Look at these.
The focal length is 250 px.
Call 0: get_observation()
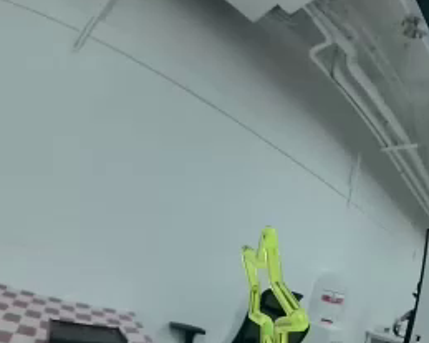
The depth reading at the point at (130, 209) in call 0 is 1.4 m.
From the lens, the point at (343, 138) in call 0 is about 2.4 m away.
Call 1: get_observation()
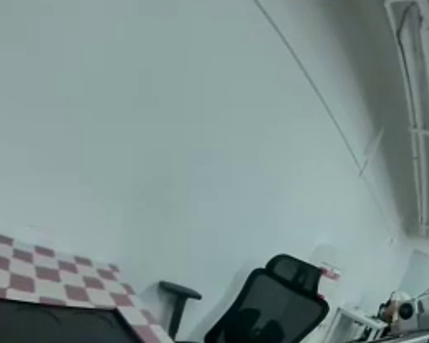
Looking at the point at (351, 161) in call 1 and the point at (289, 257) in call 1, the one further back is the point at (351, 161) in call 1.
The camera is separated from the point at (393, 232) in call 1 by 3.2 m.
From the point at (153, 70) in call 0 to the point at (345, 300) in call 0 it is 2.3 m.
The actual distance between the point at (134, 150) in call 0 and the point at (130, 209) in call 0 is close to 0.3 m.
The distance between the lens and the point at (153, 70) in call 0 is 1.6 m.
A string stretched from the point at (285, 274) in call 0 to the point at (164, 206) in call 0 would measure 1.1 m.
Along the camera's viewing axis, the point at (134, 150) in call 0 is 1.4 m out.
